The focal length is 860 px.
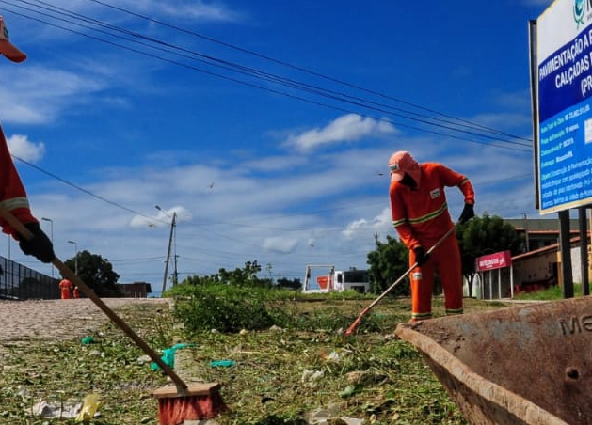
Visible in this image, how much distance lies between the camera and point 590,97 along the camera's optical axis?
6.76 meters

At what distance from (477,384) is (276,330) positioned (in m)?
7.62

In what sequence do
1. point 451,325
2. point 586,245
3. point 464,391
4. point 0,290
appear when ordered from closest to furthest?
1. point 464,391
2. point 451,325
3. point 586,245
4. point 0,290

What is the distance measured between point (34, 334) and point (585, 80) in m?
8.31

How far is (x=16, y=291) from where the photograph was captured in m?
50.8

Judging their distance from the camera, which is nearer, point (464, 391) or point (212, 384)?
point (464, 391)

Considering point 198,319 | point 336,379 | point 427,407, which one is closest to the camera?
point 427,407

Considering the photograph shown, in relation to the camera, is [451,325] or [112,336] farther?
[112,336]

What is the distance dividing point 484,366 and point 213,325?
7.59 m

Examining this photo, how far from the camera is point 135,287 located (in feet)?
245

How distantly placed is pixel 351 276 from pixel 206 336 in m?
56.4

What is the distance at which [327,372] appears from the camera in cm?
599

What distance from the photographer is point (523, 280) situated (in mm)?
48375

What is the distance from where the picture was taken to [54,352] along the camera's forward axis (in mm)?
9214

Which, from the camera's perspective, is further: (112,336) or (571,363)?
(112,336)

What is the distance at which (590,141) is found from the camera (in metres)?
6.75

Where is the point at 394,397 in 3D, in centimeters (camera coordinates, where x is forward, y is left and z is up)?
(492, -57, -107)

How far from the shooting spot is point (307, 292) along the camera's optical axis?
2277cm

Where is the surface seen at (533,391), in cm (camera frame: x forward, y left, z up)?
(281, -79, -60)

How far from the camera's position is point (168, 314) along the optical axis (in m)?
15.8

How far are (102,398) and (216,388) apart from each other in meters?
1.76

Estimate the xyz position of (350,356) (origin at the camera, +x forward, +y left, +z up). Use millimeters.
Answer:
(6269, -402, -1061)

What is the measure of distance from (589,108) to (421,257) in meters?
2.42
